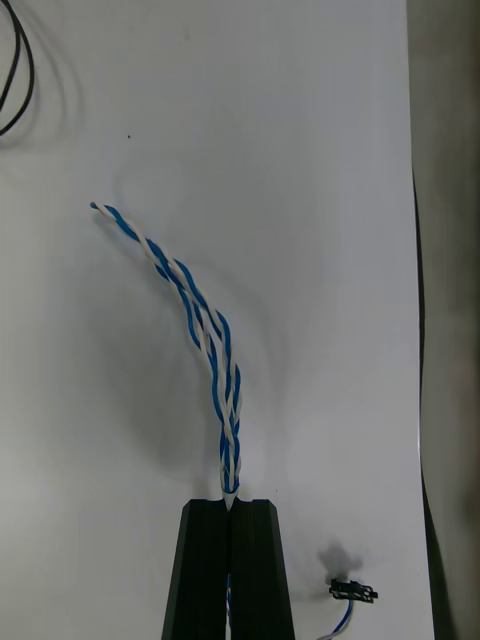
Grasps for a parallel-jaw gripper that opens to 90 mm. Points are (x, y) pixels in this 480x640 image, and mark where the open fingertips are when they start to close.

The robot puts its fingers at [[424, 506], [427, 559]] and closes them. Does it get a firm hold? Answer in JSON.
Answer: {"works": false, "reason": "misses"}

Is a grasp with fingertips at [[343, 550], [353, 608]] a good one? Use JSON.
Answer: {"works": true}

